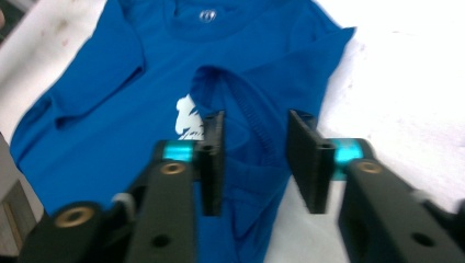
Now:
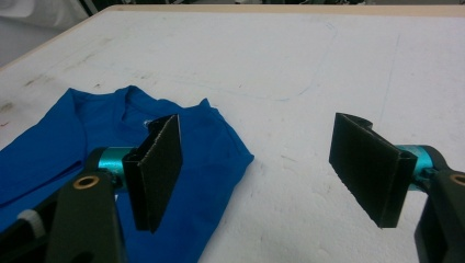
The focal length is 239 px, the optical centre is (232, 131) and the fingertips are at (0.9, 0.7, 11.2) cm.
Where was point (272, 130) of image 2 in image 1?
out of view
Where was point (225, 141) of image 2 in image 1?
[309, 21]
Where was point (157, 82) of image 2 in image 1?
out of view
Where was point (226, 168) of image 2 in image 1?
[315, 52]
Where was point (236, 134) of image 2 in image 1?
[322, 10]
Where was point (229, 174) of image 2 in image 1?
[319, 59]
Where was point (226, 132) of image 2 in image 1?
[309, 9]
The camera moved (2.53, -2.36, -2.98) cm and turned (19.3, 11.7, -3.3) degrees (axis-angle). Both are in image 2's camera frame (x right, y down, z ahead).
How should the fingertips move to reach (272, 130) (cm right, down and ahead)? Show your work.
In image 1: out of view, so can't triangulate
Estimated depth ≈ 22.4 cm
Right of the camera = (x − centre x) × depth / focal length = (272 − 232) × 22.4 / 239 = 3.7 cm
Down from the camera = (y − centre y) × depth / focal length = (130 − 131) × 22.4 / 239 = -0.1 cm
From the fingertips = (right, down, depth) − fingertips = (3.7, -0.1, 22.4) − (0.9, 0.7, 11.2) = (2.8, -0.8, 11.2) cm
Between the fingers? no
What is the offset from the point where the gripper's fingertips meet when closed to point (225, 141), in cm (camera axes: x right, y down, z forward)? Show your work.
In image 1: (309, 21)
Lens distortion: small
With the camera's turn undone = (309, 21) rotated by (-19.3, -11.7, 3.3) degrees = (257, 114)
Disparity in x = 257 − 225 = 32 px
Pixels from centre = 257 − 232 = 25 px
Depth = (focal length × move right − pixels from centre × move ahead) / disparity = (239 × 2.53 − 25 × (-2.98)) / 32 = (604.67 − (-74.5)) / 32 = 679.17 / 32 = 21.2 cm
Right of the camera = (x − centre x) × depth / focal length = (225 − 232) × 21.2 / 239 = -0.6 cm
Down from the camera = (y − centre y) × depth / focal length = (141 − 131) × 21.2 / 239 = 0.9 cm
From the fingertips = (right, down, depth) − fingertips = (-0.6, 0.9, 21.2) − (0.9, 0.7, 11.2) = (-1.5, 0.2, 10.0) cm
Between the fingers? no
